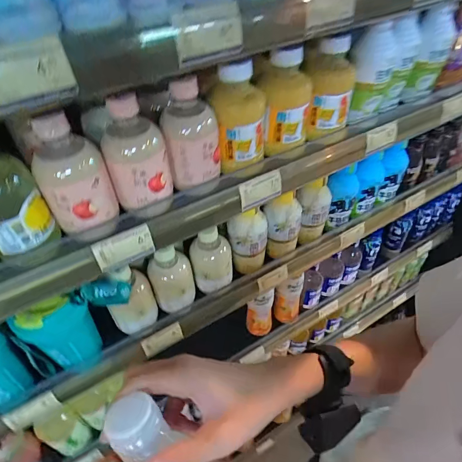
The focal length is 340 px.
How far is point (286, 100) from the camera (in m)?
0.437
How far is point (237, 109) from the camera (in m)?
0.407
